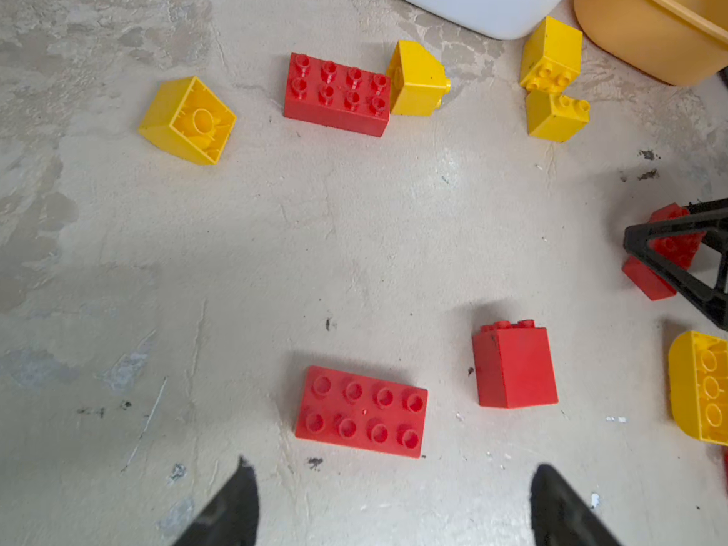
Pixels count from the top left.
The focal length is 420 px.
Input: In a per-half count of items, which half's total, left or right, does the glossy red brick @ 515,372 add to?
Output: Right
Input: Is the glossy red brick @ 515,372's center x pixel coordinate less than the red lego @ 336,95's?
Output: No
